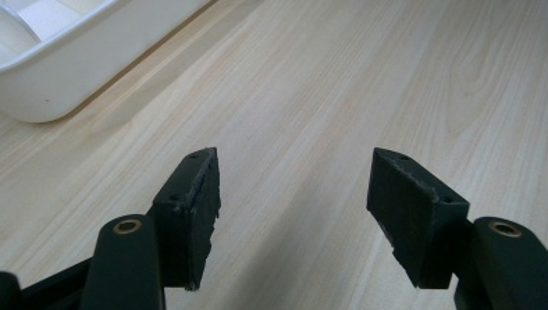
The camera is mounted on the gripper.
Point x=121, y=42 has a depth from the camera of 17 centimetres.
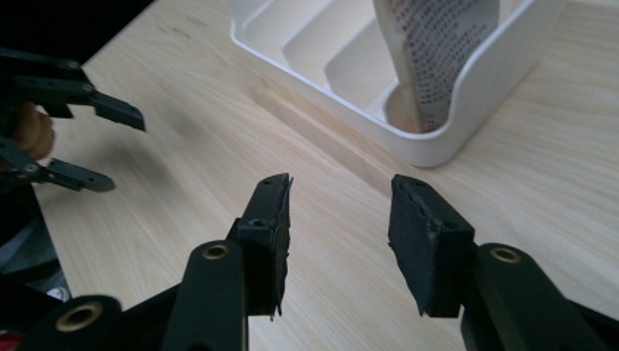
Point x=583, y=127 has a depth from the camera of 20 centimetres.
